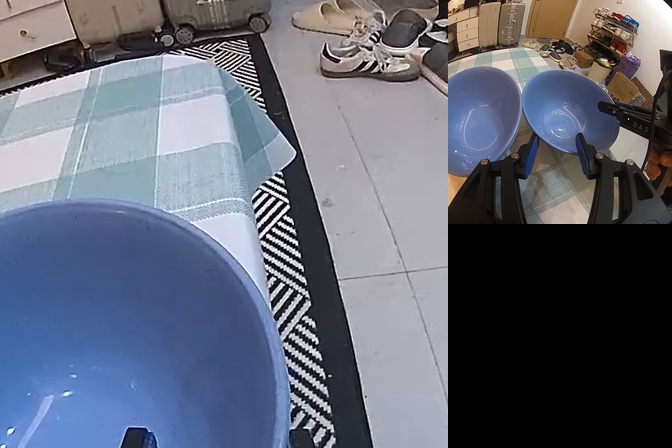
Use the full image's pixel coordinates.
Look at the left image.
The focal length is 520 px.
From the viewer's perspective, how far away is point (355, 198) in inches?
37.93

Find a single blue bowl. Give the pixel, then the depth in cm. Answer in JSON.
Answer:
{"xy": [24, 377], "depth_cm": 19.2}

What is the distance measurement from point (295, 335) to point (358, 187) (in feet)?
1.214

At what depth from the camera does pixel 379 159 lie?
1.045 m

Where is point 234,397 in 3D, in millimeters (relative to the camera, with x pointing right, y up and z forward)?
(3, -51, 145)

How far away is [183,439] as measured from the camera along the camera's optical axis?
16.4cm

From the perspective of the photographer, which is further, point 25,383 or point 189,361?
point 25,383

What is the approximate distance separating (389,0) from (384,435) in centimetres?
168.9

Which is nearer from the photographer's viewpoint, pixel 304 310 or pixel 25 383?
pixel 25 383

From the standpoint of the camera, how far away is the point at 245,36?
5.313 ft

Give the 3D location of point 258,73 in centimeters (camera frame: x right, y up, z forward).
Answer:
(9.7, 42.3, 139.1)

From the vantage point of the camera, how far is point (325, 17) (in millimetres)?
1570

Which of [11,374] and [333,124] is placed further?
[333,124]

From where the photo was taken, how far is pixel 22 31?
62.09 inches

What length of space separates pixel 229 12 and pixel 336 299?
113.8 centimetres

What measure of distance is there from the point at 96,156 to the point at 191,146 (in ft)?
0.237

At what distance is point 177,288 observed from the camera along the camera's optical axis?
0.170 m

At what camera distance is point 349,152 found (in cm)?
107.6
